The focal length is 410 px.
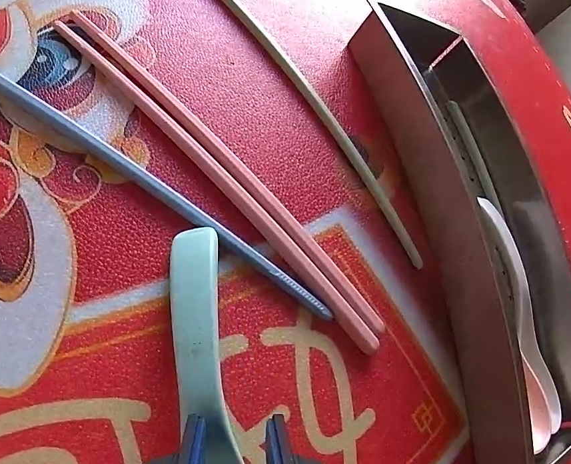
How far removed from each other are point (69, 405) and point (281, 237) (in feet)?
0.336

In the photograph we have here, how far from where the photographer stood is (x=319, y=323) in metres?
0.164

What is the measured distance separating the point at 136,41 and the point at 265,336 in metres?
0.160

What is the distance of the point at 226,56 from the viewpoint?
20.6cm

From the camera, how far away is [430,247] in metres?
0.209

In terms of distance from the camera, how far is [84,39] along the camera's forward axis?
0.176 metres

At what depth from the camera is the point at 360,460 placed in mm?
148

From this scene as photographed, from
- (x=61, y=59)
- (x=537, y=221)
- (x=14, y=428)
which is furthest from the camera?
(x=537, y=221)

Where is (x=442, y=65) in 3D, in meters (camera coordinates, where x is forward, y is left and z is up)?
(0.283, -0.121, 0.133)

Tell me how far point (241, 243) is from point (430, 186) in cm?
10.8

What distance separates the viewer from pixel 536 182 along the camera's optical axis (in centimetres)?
22.5

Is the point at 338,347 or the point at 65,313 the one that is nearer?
the point at 65,313

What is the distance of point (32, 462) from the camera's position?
0.328 feet

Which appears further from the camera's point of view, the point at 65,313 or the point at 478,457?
the point at 478,457

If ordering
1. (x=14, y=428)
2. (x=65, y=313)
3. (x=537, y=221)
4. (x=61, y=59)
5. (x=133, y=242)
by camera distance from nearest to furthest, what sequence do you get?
(x=14, y=428) < (x=65, y=313) < (x=133, y=242) < (x=61, y=59) < (x=537, y=221)

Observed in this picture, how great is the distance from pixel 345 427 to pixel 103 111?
169mm

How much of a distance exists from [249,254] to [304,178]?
0.169ft

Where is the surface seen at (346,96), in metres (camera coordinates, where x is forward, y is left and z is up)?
(0.231, -0.037, 0.080)

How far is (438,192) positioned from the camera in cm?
20.0

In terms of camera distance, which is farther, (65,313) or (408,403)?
(408,403)

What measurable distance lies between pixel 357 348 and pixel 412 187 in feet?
0.323

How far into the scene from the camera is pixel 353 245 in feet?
0.615

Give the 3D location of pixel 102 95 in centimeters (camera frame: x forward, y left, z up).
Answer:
(16.6, 7.9, 6.5)
